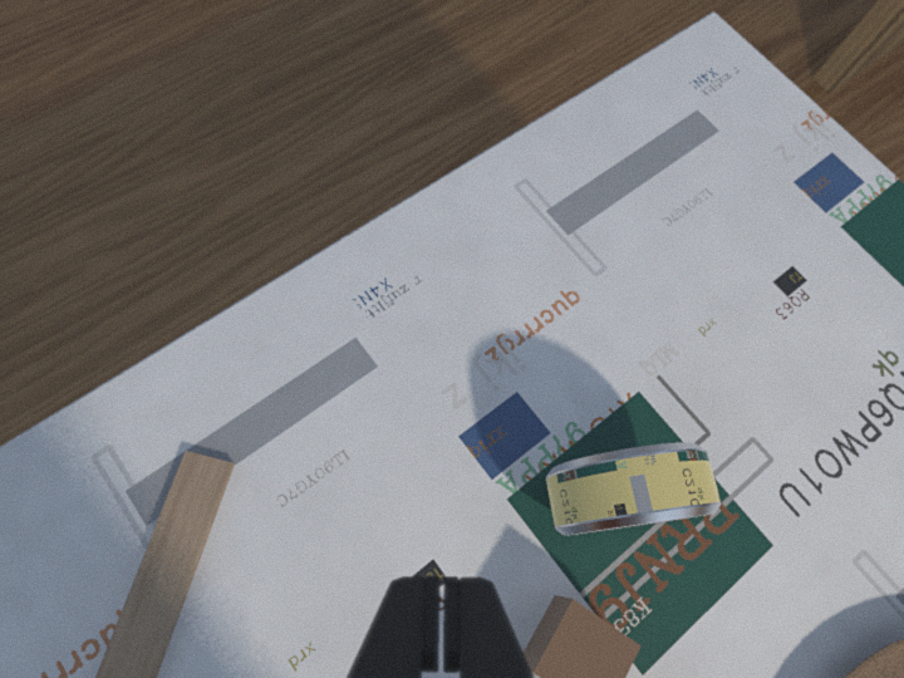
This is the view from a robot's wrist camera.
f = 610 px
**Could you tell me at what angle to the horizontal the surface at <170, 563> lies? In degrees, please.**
0

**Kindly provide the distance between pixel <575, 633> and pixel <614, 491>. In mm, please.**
77

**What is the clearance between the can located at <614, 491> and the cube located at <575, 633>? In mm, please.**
30

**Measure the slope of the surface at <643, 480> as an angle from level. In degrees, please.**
12

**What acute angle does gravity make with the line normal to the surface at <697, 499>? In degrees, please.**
24

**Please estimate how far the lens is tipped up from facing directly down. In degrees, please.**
21

